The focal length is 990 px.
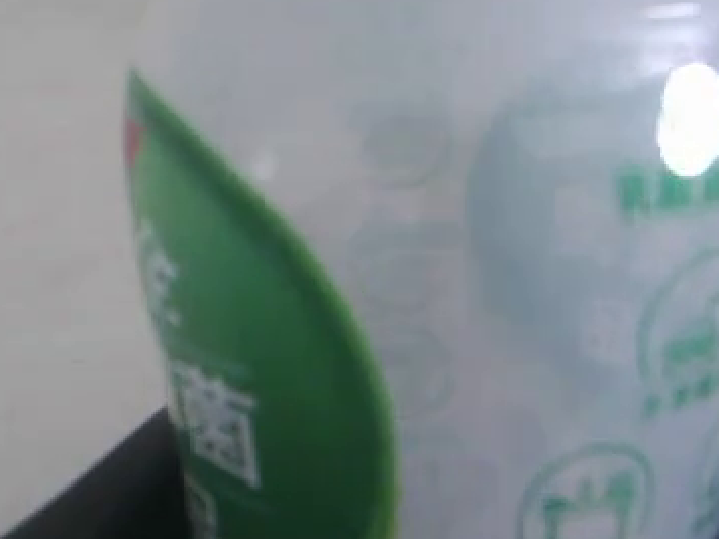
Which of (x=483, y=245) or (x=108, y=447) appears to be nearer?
(x=483, y=245)

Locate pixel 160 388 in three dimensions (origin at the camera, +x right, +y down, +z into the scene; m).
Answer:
(-0.055, 0.033, 0.289)

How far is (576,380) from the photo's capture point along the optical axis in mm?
75

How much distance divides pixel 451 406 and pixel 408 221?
15 millimetres

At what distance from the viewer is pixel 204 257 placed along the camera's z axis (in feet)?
0.260

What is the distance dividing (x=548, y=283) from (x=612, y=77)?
1.6 centimetres

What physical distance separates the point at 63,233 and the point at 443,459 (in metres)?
0.221

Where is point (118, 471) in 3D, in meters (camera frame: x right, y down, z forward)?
(-0.023, 0.019, 0.100)

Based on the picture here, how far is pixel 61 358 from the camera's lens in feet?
0.927

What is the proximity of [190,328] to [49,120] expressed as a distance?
0.693 ft

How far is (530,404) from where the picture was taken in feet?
0.248

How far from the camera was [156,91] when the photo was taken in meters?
0.079

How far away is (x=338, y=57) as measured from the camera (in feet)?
0.238

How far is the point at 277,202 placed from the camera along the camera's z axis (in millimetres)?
74

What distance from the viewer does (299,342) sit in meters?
0.077

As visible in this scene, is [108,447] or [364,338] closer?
[364,338]

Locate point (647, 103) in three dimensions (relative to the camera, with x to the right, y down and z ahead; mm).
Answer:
(21, -12, 71)

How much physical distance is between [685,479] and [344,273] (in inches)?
1.44

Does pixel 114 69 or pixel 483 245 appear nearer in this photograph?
pixel 483 245

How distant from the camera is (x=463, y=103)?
0.070 m
